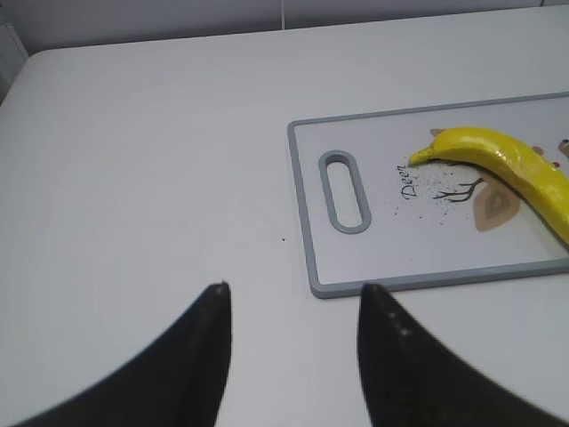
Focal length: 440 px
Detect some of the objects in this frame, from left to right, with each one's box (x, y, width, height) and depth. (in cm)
1. white cutting board: [289, 94, 280, 203]; 41.0 cm
2. yellow banana: [409, 127, 160, 118]; 39.5 cm

